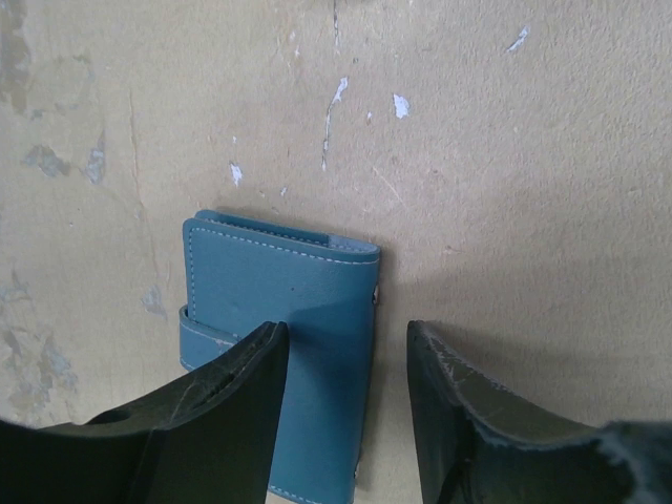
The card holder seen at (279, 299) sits 158 millimetres from the camera.
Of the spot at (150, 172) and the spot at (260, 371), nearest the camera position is the spot at (260, 371).
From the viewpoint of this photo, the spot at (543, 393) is 132 millimetres away.
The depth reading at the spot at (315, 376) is 159 millimetres.
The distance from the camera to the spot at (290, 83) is 154 millimetres.
